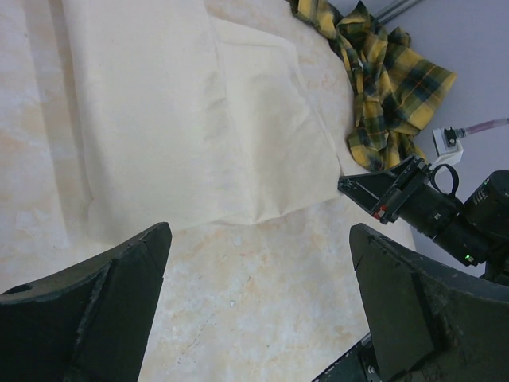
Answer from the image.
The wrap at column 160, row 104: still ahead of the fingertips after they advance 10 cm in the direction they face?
yes
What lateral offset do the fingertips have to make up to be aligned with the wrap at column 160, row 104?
left: 11.0 cm
